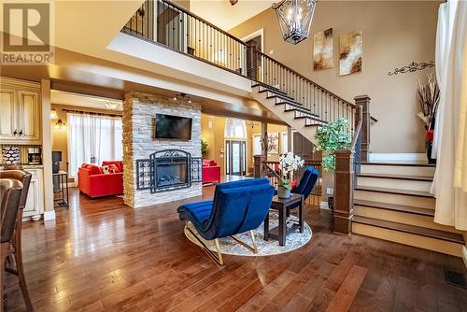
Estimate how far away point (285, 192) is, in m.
3.273
